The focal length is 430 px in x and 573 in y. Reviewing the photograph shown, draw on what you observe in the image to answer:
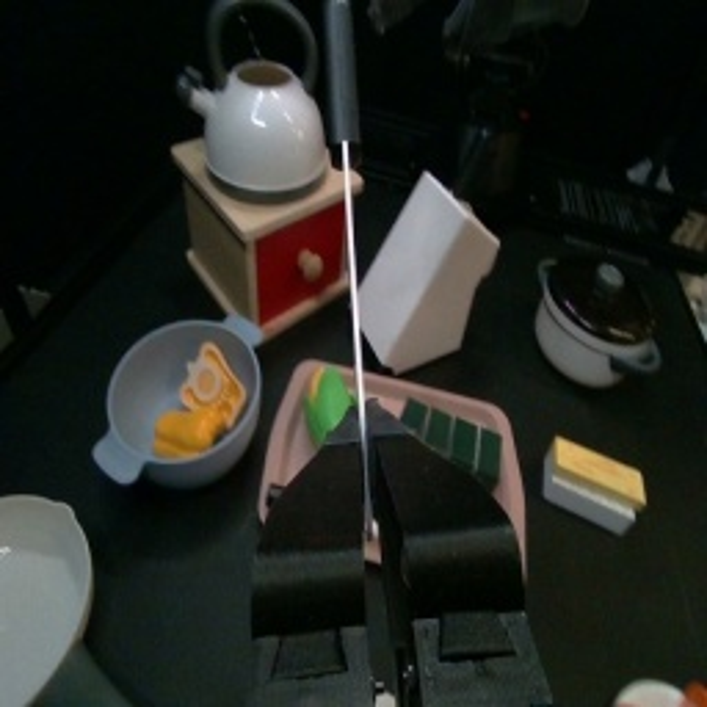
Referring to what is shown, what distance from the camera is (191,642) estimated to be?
273 mm

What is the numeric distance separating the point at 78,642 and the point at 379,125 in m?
0.637

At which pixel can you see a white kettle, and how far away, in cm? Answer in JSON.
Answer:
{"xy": [263, 111], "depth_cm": 36.6}

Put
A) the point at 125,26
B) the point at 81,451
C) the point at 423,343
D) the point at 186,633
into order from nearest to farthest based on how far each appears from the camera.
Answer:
1. the point at 186,633
2. the point at 81,451
3. the point at 423,343
4. the point at 125,26

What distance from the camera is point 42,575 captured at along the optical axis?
0.281 metres

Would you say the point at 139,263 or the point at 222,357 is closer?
the point at 222,357

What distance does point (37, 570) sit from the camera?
282 mm

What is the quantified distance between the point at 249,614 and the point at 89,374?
14.90 inches

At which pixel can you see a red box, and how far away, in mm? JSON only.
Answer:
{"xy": [277, 236], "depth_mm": 395}

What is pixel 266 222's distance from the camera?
1.230 feet

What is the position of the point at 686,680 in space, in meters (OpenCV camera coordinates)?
(0.225, 0.166, 0.293)

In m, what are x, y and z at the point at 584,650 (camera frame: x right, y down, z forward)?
(0.158, 0.152, 0.296)

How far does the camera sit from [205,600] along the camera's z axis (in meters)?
0.288

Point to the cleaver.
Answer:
(352, 249)

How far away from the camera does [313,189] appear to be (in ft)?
1.359

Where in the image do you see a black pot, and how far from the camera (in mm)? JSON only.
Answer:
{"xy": [595, 310], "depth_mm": 410}

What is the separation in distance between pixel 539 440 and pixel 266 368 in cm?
25.6

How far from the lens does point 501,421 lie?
15.07 inches

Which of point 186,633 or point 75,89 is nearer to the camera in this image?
point 186,633

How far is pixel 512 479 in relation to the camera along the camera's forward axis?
351mm

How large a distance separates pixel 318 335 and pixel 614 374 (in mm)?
291
